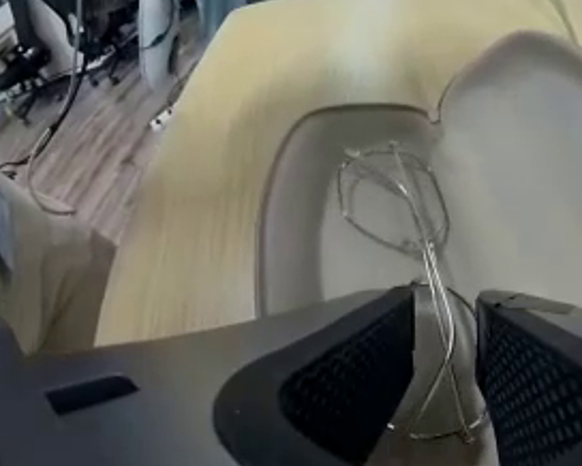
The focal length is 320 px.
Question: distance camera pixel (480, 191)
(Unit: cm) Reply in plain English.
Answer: The estimated depth of pixel (480, 191) from the camera is 13.4 cm.

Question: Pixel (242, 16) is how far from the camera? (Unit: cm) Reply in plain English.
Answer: Seen from the camera, pixel (242, 16) lies at a depth of 38.1 cm.

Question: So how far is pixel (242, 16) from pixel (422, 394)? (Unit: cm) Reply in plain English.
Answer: Pixel (422, 394) lies at a distance from pixel (242, 16) of about 44.1 cm.

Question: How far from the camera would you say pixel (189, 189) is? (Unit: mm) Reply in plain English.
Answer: The range from the camera to pixel (189, 189) is 218 mm.

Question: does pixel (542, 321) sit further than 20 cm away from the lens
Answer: No.

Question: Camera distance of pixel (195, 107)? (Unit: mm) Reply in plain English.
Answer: Relative to the camera, pixel (195, 107) sits at a depth of 273 mm.

